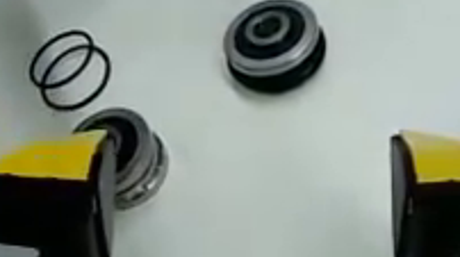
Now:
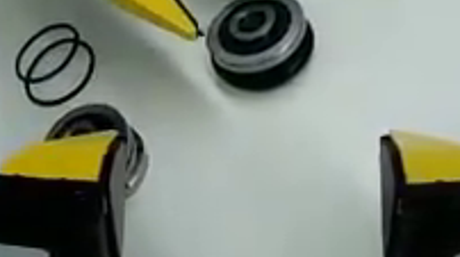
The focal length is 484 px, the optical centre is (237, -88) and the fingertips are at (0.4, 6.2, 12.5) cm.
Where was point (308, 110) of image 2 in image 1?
[320, 113]
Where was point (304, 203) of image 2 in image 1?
[312, 206]
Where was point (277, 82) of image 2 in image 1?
[292, 85]
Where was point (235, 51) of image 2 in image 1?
[251, 55]
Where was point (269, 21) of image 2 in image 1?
[284, 27]
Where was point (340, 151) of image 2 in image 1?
[347, 155]
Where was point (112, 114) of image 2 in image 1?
[133, 119]
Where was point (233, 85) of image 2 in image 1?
[249, 88]
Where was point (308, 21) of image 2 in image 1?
[321, 27]
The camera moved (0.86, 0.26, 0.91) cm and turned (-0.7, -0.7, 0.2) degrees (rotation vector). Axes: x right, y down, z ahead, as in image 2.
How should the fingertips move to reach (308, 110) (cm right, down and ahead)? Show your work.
Match in image 1: (320, 113)
Lens distortion: too large to triangulate
Depth by eye ≈ 17.0 cm
Right of the camera ≈ 2.7 cm
Down from the camera ≈ 7.5 cm
Offset = (right, down, depth) − fingertips = (2.7, 7.5, 17.0) − (0.4, 6.2, 12.5) = (2.3, 1.3, 4.5) cm
Would closing now pinch that exact spot? no
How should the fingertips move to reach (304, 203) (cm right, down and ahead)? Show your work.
Match in image 1: (312, 206)
Lens distortion: too large to triangulate
Depth by eye ≈ 13.8 cm
Right of the camera ≈ 2.2 cm
Down from the camera ≈ 9.6 cm
Offset = (right, down, depth) − fingertips = (2.2, 9.6, 13.8) − (0.4, 6.2, 12.5) = (1.8, 3.4, 1.3) cm
Would closing now pinch that exact spot? no
